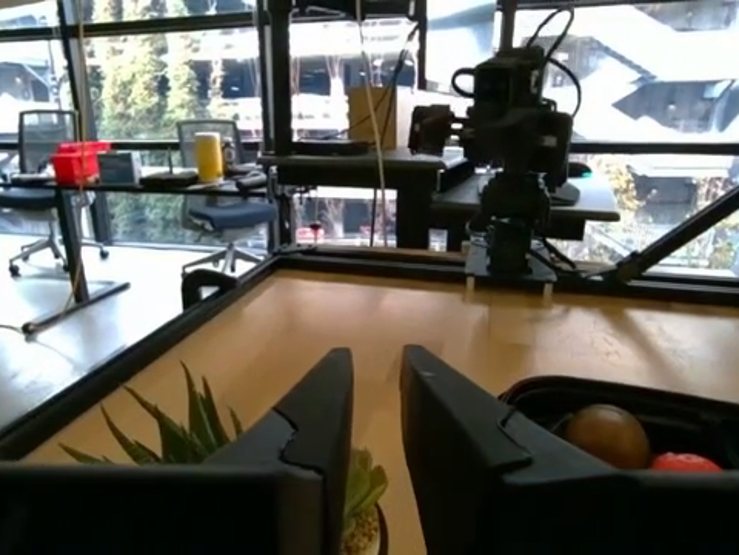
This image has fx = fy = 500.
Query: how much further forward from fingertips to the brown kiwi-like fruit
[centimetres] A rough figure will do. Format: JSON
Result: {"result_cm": 18}
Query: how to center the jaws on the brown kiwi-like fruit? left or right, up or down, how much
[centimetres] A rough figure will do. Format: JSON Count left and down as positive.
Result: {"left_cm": -17, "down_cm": 15}
